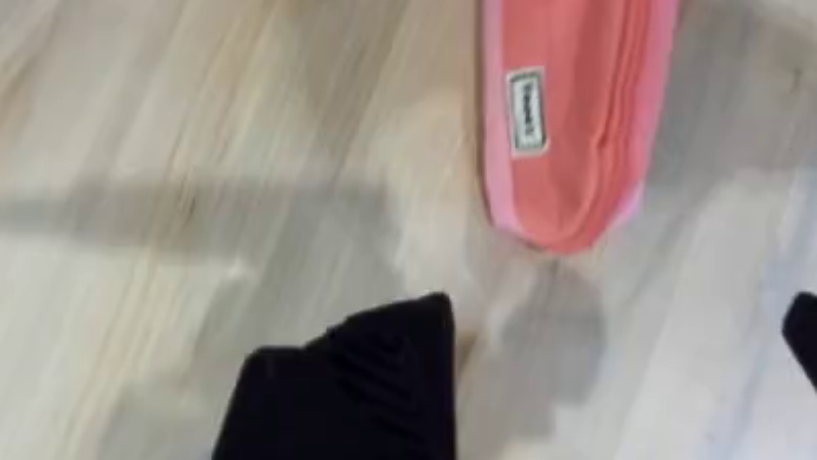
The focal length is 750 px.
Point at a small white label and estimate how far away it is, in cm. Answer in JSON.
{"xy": [528, 79], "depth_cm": 32.4}
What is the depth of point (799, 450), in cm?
40.9
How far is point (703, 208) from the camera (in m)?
0.396
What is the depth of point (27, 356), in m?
0.319
